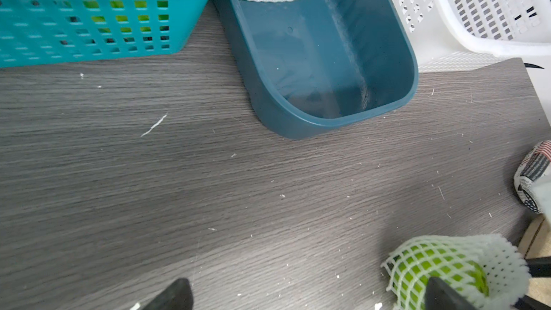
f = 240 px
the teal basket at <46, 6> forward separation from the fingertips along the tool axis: 3in
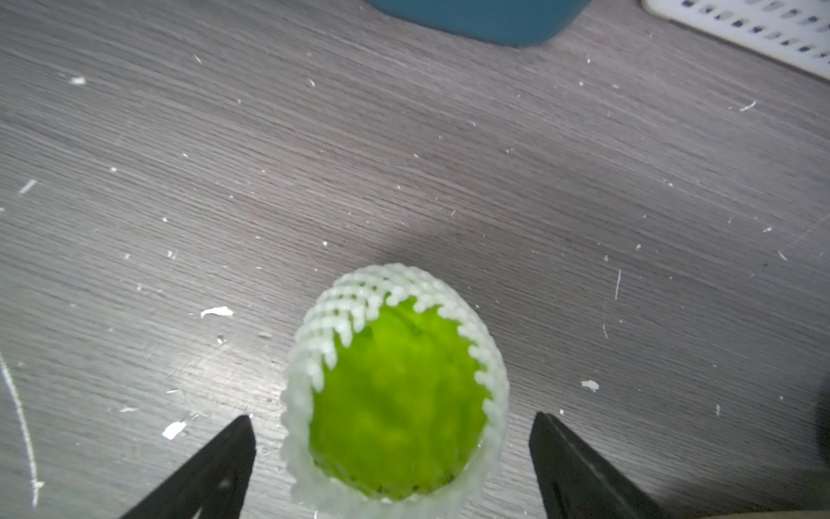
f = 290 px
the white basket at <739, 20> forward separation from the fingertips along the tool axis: 5in
